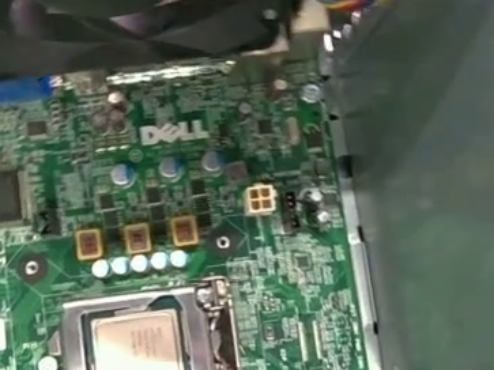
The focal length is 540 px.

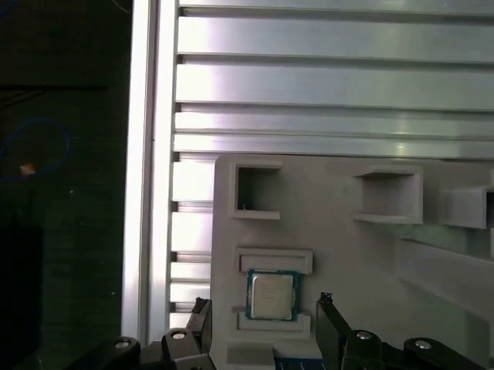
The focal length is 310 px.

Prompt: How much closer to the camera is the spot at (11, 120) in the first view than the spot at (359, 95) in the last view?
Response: 38 mm

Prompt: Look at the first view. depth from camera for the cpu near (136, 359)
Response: About 194 mm

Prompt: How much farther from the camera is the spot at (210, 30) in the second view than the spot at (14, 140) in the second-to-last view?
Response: 40 mm

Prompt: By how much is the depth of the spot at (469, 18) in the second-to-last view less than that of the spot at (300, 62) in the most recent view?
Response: 112 mm

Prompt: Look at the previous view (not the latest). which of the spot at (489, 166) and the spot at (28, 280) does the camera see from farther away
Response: The spot at (28, 280)

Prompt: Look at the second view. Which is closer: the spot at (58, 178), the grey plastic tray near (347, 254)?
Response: The grey plastic tray near (347, 254)

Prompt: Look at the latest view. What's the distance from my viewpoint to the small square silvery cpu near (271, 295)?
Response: About 221 mm

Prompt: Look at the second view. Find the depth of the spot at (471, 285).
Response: About 159 mm

